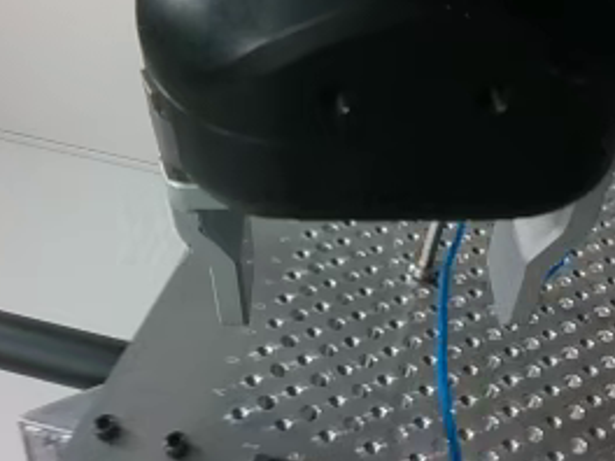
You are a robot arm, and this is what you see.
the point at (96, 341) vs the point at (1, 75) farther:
the point at (1, 75)
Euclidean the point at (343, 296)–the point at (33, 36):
1.39 meters
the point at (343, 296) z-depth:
0.38 meters
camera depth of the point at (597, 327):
0.38 meters
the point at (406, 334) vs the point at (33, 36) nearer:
the point at (406, 334)
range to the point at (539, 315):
0.39 meters
